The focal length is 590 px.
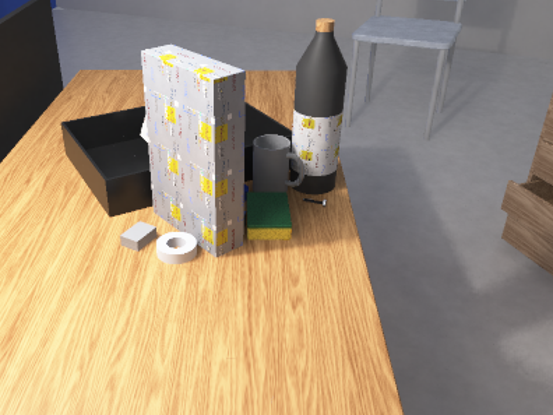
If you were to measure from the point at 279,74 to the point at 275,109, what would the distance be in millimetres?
277

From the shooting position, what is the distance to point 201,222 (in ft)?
3.059

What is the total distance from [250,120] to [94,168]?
16.17 inches

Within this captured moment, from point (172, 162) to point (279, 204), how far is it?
0.681 ft

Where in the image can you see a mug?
(274, 164)

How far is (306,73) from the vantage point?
101.6 cm

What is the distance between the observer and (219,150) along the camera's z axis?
2.776 feet

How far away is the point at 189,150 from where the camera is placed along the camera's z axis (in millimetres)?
888

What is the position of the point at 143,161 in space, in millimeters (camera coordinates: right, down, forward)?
(-283, -99, 1216)

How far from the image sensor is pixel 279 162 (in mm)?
1079

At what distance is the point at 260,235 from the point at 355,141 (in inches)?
76.97

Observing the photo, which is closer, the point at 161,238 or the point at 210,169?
the point at 210,169

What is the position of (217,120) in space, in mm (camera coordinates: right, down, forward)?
(-85, -122, 820)

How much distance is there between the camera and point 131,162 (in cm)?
120.8

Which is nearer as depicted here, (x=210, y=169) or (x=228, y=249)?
(x=210, y=169)

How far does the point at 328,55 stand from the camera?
3.304 feet

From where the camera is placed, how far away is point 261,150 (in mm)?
1067

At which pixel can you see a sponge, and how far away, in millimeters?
(268, 217), 993 millimeters

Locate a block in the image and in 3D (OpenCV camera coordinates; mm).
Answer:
(138, 236), at (-226, 47, 943)
